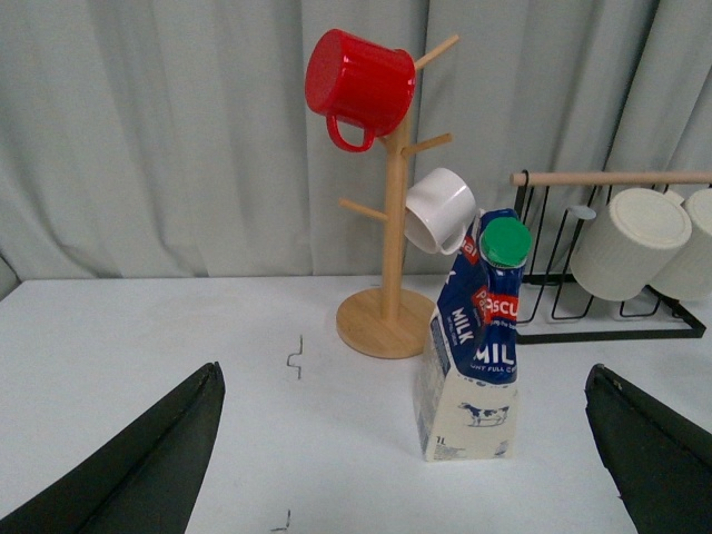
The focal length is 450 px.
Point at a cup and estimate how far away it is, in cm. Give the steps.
Pixel: (359, 82)
Edges: (338, 147), (372, 44)
Size in pixels = √((372 − 338)² + (147 − 44)²) = 108 px
True size ≈ 8.2 cm
Depth = focal length × true size / size in pixels = 450 × 8.2 / 108 = 34.2 cm
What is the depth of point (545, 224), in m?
0.548
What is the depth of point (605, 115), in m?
0.485
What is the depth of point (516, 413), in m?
0.332
